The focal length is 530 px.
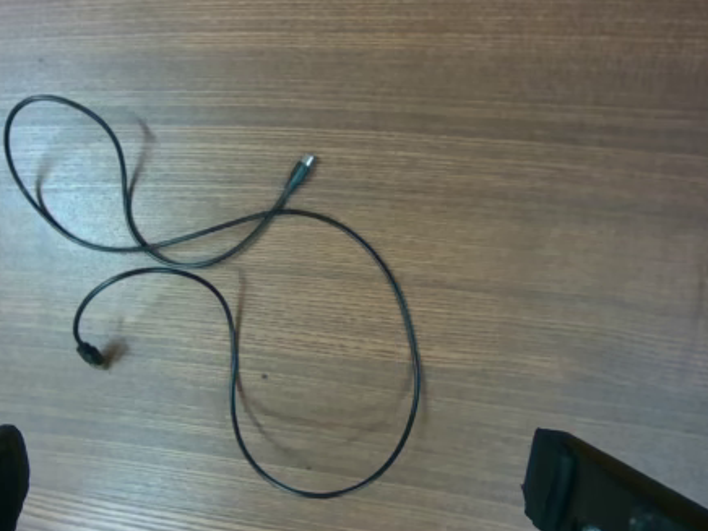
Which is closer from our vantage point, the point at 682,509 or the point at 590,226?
the point at 682,509

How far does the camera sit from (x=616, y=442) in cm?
35.8

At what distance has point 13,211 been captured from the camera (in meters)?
0.364

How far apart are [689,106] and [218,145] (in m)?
0.301

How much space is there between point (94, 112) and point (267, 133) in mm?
130

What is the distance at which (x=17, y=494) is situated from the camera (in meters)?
0.085

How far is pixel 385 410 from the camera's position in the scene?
361 millimetres

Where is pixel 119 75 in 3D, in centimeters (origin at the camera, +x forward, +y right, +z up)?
(36.0, -16.9, 13.8)

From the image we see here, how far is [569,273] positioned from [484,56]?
5.94 inches

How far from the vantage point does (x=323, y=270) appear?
0.360m

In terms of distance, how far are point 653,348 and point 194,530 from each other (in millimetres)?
332

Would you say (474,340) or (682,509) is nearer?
(682,509)

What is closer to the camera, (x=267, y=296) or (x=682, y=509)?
(x=682, y=509)

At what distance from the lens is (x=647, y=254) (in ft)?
1.165

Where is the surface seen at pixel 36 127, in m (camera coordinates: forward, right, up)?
(0.362, -0.235, 0.103)

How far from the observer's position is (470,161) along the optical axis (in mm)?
356

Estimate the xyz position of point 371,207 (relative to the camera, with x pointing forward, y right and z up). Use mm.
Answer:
(358, 10, 39)

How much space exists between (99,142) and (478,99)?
265 mm

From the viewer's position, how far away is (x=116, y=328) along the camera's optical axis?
364 mm

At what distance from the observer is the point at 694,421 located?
14.05 inches

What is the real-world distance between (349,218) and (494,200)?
0.094 m
